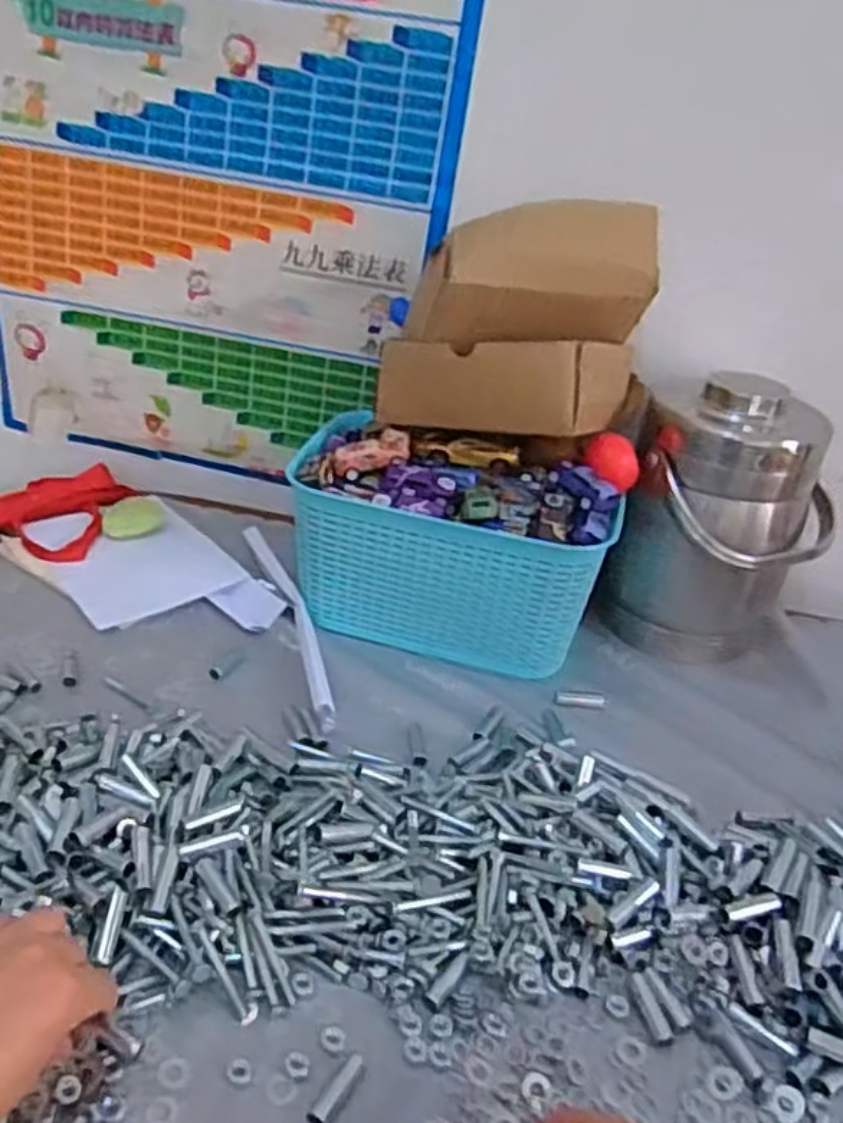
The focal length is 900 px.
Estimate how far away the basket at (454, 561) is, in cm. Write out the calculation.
Opposite edges: (286, 475), (610, 551)
Physical size ≈ 29.3 cm
Apparent size = √((610 - 286)² + (551 - 475)²) = 333 px
Distance = focal length · physical size / apparent size = 900 · 29.3 / 333 = 79.2 cm
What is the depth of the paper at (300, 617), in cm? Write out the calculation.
Opposite edges: (253, 526), (333, 728)
Physical size ≈ 19.3 cm
Apparent size = √((333 - 253)² + (728 - 526)²) = 217 px
Distance = focal length · physical size / apparent size = 900 · 19.3 / 217 = 80.0 cm
